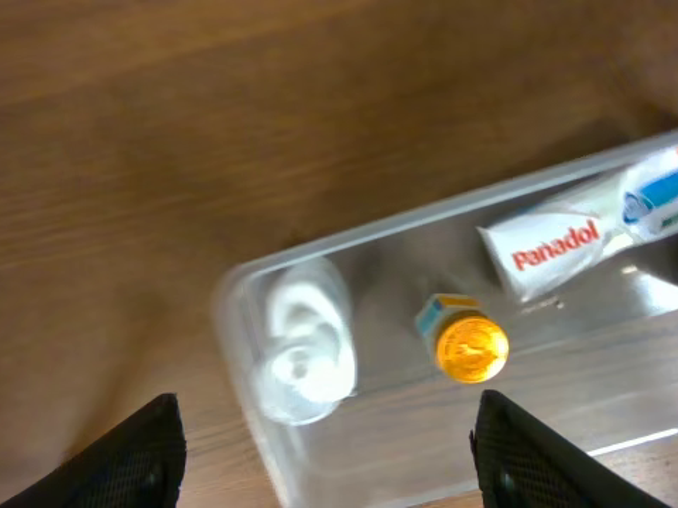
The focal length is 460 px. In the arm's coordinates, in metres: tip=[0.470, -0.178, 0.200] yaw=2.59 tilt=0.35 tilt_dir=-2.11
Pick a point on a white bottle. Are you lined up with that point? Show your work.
White bottle: pixel (305, 380)
Going straight down, the gripper lands at: (332, 302)
Gap right in the image ≈ -0.010 m
Gap up in the image ≈ -0.029 m
Image right, in the arm's axes = (cos(yaw), sin(yaw)) = (cos(2.59), sin(2.59)) = (-0.852, 0.524)
Image up, in the arm's axes = (-sin(yaw), cos(yaw)) = (-0.524, -0.852)
Move = gap right × image right + gap up × image up = -0.010 × (-0.852, 0.524) + (-0.029) × (-0.524, -0.852) = (0.024, 0.019) m
New position = tip + move = (0.470, -0.178) + (0.024, 0.019) = (0.494, -0.159) m
Length of the move = √(0.024² + 0.019²) = 0.031 m
Lined up (within 0.02 m)? 0.031 ≥ 0.02, so no
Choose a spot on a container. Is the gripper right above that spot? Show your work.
Container: pixel (644, 360)
Going straight down, the gripper lands at: (332, 302)
Gap right in the image ≈ 0.212 m
Gap up in the image ≈ -0.058 m
Image right, in the arm's axes = (cos(yaw), sin(yaw)) = (cos(2.59), sin(2.59)) = (-0.852, 0.524)
Image up, in the arm's axes = (-sin(yaw), cos(yaw)) = (-0.524, -0.852)
Move = gap right × image right + gap up × image up = 0.212 × (-0.852, 0.524) + (-0.058) × (-0.524, -0.852) = (-0.150, 0.161) m
New position = tip + move = (0.470, -0.178) + (-0.150, 0.161) = (0.320, -0.017) m
Length of the move = √((-0.150)² + 0.161²) = 0.220 m
Lined up (within 0.02 m)? 0.220 ≥ 0.02, so no
